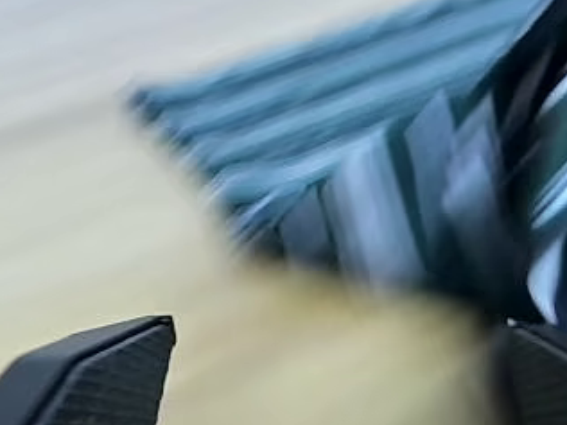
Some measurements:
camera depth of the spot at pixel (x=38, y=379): 6.8cm
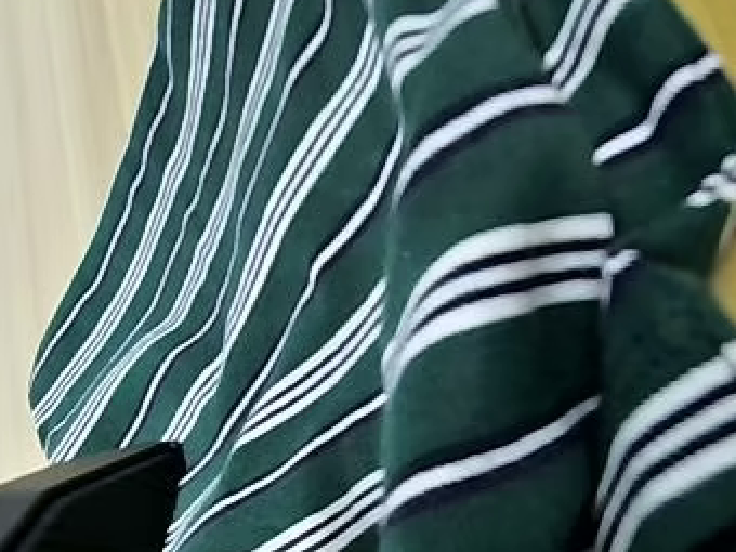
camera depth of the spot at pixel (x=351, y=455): 14.6cm
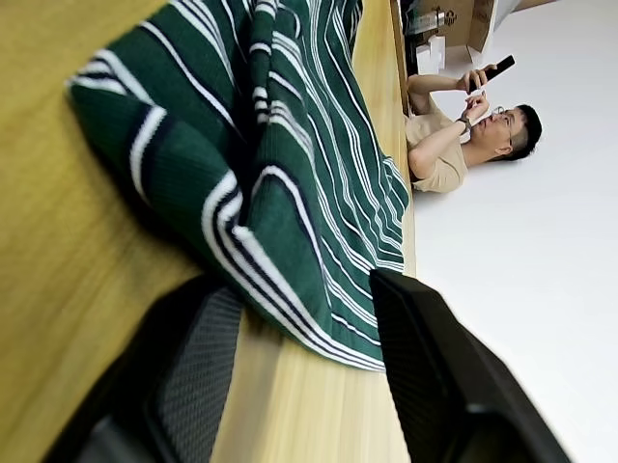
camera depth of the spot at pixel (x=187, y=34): 8.2cm
